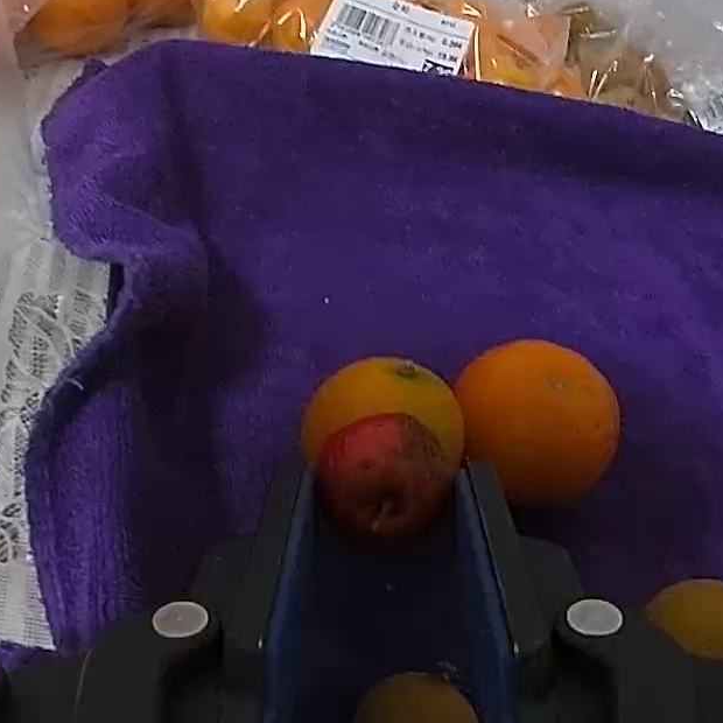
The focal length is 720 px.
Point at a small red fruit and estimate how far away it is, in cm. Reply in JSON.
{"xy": [384, 478], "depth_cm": 12.6}
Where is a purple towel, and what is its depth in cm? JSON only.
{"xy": [293, 215], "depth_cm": 20.9}
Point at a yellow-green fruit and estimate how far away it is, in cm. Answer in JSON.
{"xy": [708, 615], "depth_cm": 13.4}
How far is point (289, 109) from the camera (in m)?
0.213
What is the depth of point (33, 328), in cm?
16.7
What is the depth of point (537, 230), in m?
0.242
